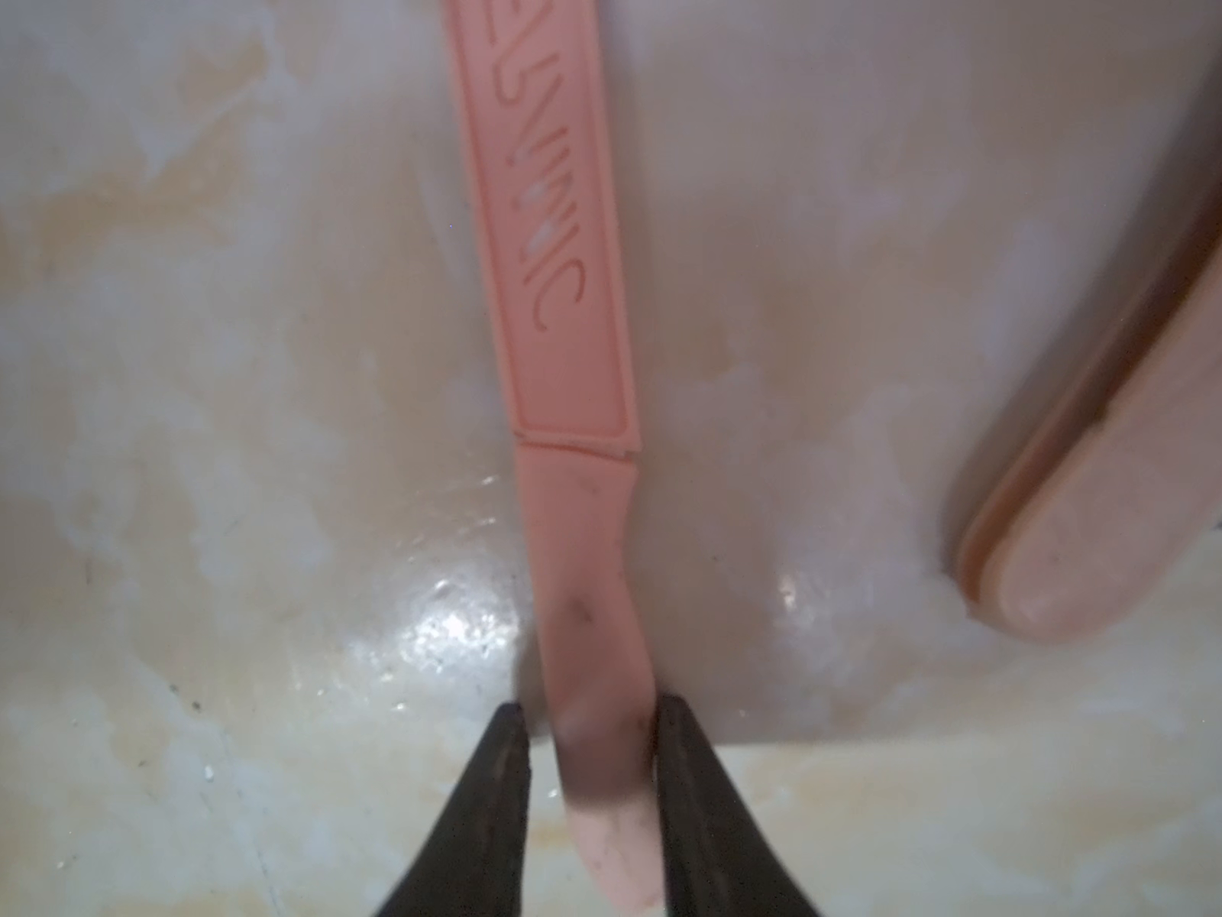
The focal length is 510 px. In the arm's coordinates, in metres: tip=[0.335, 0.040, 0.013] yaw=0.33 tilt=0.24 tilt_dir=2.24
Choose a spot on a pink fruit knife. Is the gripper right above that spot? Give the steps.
Pink fruit knife: pixel (555, 319)
Spot straight below the gripper: (585, 745)
Offset right in the picture ≈ -0.005 m
Offset up in the picture ≈ 0.072 m
Picture right, in the arm's axes = (cos(yaw), sin(yaw)) = (cos(0.33), sin(0.33)) = (0.946, 0.324)
Picture up, in the arm's axes = (-sin(yaw), cos(yaw)) = (-0.324, 0.946)
Move = offset right × picture right + offset up × picture up = -0.005 × (0.946, 0.324) + 0.072 × (-0.324, 0.946) = (-0.028, 0.066) m
Target = tip + move = (0.335, 0.040) + (-0.028, 0.066) = (0.307, 0.106) m
Length of the move = √((-0.028)² + 0.066²) = 0.072 m
Lined up (within 0.02 m)? 0.072 ≥ 0.02, so no
